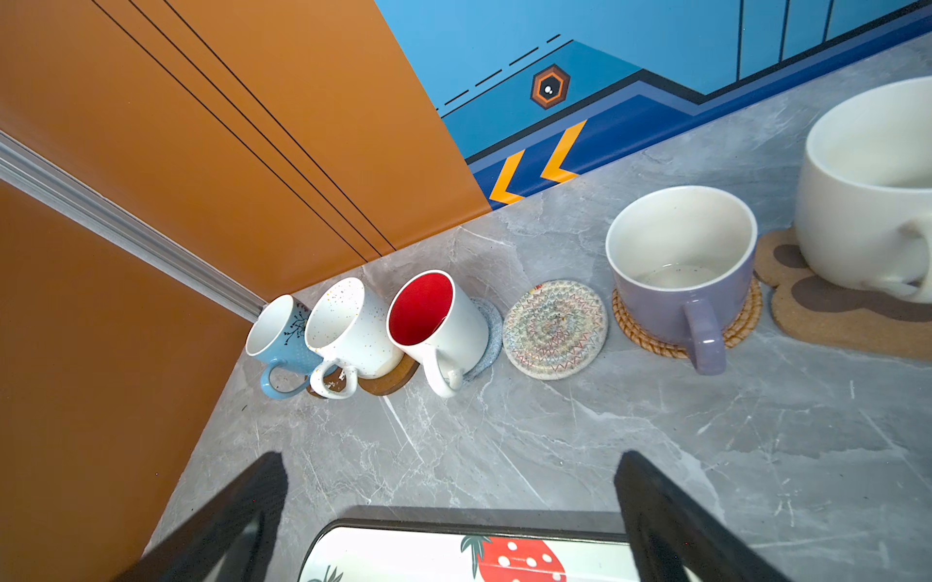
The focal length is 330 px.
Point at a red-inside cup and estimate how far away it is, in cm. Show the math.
Pixel: (422, 304)
Edge pixels: (395, 341), (445, 276)
Size in the image = sqrt((445 - 395)^2 + (341 - 276)^2) = 82 px
Actual size ≈ 8.2 cm
Distance from the camera = focal length * actual size / size in the image = 330 * 8.2 / 82 = 33.0 cm
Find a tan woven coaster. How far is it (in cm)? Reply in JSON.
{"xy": [739, 330], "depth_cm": 25.1}
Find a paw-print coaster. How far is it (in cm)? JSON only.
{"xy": [826, 314], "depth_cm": 22.8}
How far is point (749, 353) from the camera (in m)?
0.244
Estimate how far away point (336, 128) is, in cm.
45.4
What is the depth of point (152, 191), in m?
0.559
